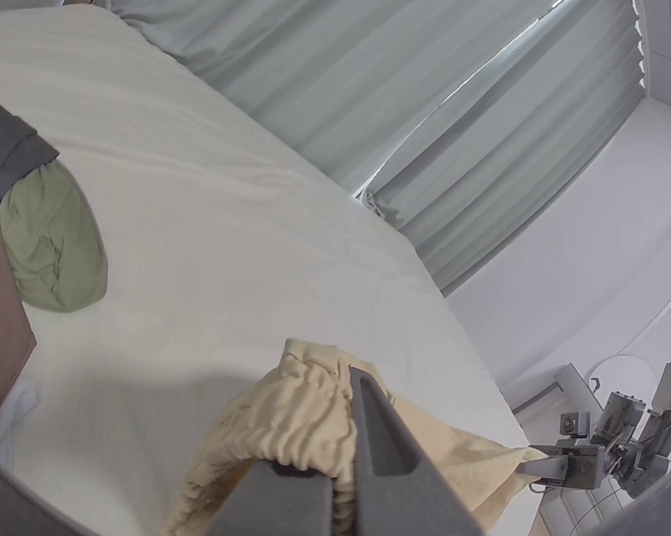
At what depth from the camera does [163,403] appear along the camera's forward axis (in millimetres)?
197

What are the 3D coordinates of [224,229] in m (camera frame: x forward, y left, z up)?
(0.403, 0.176, 0.059)

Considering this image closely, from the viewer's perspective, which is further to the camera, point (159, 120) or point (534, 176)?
point (534, 176)

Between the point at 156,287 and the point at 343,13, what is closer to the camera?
the point at 156,287

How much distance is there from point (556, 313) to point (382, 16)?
7.467 ft

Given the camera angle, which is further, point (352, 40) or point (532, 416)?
point (532, 416)

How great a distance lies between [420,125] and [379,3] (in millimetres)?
595

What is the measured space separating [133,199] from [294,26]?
37.26 inches

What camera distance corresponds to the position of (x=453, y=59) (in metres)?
0.935

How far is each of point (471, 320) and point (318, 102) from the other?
6.521 feet

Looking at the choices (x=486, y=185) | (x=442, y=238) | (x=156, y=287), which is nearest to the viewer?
(x=156, y=287)

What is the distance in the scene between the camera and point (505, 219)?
176.6 centimetres

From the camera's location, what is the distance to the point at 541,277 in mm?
1813

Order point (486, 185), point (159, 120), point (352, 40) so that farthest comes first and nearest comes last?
point (486, 185), point (352, 40), point (159, 120)

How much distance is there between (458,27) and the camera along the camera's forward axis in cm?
82.7

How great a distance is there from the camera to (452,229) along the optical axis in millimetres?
1723

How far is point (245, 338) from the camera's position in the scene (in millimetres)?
311

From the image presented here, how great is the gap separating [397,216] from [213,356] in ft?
4.674

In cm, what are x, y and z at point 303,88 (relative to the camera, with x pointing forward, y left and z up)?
(94.4, 13.2, 72.3)

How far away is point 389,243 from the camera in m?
1.221

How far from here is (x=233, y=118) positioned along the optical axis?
78.4 centimetres

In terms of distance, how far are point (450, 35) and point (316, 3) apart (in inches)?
23.55

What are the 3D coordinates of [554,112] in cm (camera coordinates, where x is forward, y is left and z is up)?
(120.3, -137.5, 92.0)
